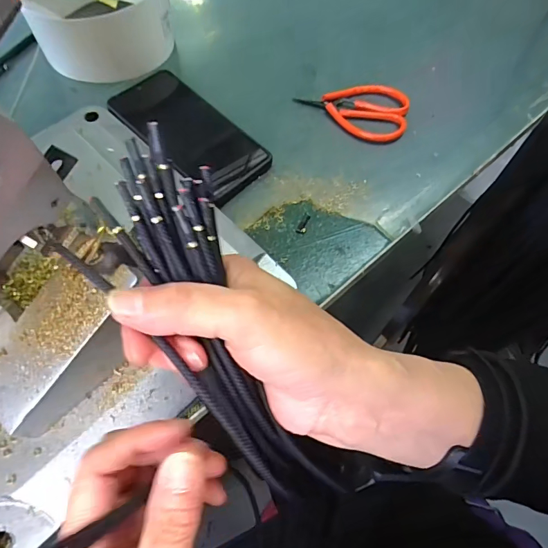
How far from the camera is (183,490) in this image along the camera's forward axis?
0.16m

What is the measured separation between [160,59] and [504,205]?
0.42 meters

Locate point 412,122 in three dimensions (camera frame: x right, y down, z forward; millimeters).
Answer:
(141, -155, 430)

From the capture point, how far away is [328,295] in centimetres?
34.4

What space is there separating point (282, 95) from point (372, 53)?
0.410 ft

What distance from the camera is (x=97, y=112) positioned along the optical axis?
1.359 ft

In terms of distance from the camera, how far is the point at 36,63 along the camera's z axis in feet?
1.52

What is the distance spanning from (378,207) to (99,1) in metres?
0.41

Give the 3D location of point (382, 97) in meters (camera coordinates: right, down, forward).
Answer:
(0.113, -0.182, 0.436)

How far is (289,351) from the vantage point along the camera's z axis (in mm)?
166

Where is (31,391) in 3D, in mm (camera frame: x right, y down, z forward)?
(-139, 68, 241)

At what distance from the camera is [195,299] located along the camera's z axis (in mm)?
162

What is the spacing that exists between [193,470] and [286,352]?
2.24 inches

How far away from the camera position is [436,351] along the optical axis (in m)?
0.65

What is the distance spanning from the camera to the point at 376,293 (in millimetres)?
1382

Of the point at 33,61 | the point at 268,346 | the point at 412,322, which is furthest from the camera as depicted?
the point at 412,322

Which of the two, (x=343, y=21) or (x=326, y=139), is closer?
(x=326, y=139)

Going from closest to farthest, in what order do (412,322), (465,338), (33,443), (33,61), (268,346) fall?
(268,346)
(33,443)
(33,61)
(465,338)
(412,322)

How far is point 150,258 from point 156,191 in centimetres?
2.8

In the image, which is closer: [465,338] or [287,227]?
[287,227]

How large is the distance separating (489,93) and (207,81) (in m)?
0.30

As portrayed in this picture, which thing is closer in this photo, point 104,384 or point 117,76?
point 104,384

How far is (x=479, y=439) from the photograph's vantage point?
8.22 inches
